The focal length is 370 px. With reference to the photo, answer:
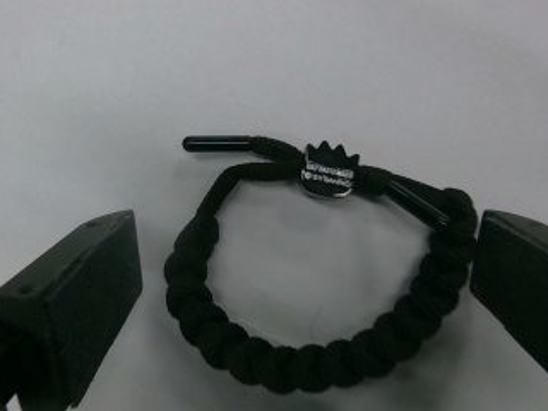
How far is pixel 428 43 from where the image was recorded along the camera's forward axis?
103 millimetres

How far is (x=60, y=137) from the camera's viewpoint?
4.21 inches

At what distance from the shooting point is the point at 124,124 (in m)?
0.106

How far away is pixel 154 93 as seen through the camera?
10.6cm

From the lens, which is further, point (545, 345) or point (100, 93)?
point (100, 93)

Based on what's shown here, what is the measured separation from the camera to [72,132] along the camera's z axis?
0.350 feet

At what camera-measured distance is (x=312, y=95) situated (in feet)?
0.341

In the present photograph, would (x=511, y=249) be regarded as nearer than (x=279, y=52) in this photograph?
Yes

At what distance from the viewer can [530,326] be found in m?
0.073

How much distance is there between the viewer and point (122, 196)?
0.106m

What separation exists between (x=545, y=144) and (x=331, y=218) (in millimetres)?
62

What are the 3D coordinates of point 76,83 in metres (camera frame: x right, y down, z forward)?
(-0.057, -0.035, 0.107)

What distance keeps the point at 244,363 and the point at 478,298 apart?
2.36 inches

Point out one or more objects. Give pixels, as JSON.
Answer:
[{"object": "black braided bracelet", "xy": [315, 264]}]

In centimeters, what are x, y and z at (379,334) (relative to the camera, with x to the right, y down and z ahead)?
(2.6, 3.2, 9.1)

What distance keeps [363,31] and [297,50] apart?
0.019 m

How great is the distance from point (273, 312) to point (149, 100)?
7.0cm
